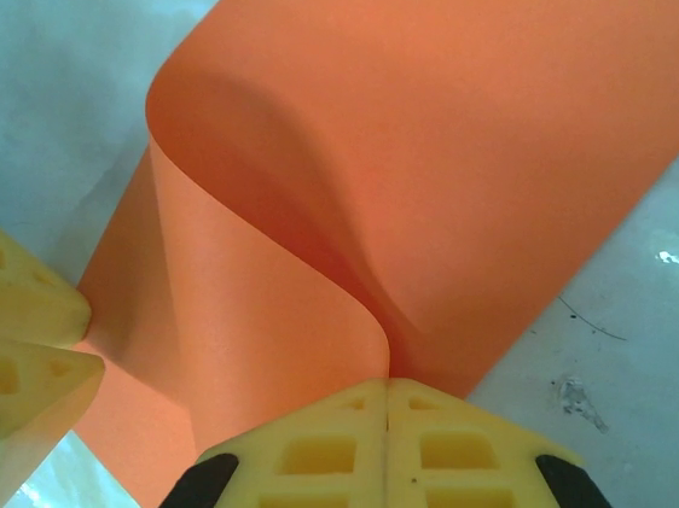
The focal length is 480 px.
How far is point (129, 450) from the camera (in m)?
0.126
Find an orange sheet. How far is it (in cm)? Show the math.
Position in the image: (408, 122)
Edge pixels: (214, 9), (550, 299)
Apparent span = √((550 - 214)² + (299 - 9)²) = 444 px
Real span ≈ 9.4 cm
Depth = focal length · real span / apparent span = 480 · 9.4 / 444 = 10.2 cm
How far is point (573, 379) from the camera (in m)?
0.089
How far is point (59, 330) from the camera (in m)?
0.115
